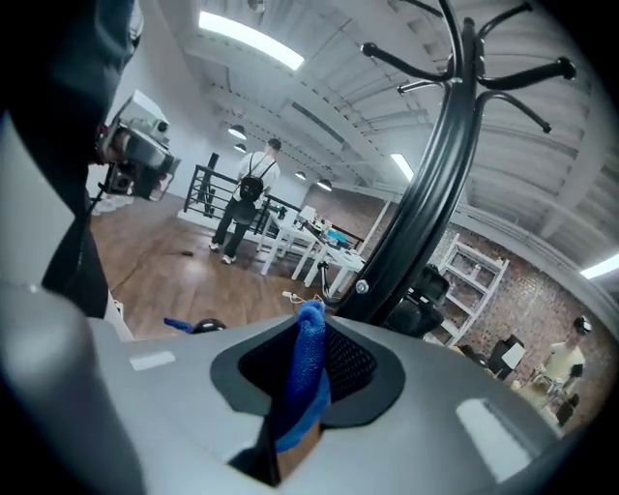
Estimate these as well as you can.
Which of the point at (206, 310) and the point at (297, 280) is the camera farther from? point at (297, 280)
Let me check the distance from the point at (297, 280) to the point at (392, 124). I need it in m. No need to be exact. 3.0
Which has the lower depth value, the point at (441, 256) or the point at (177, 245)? point at (177, 245)
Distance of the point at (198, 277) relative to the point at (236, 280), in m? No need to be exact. 0.4
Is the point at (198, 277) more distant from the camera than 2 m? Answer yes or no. no
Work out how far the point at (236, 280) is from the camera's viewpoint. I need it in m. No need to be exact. 1.6
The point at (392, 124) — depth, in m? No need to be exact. 1.8
